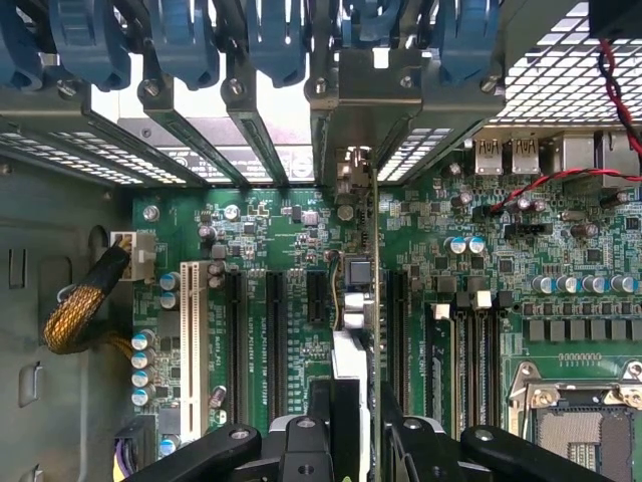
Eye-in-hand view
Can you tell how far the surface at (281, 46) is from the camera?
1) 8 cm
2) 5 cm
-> 1
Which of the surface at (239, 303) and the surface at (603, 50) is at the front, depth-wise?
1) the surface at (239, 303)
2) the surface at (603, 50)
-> 2
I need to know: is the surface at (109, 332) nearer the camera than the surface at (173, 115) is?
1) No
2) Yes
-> 1
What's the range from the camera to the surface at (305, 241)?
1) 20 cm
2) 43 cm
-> 1
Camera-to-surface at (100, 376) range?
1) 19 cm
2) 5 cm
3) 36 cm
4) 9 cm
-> 1
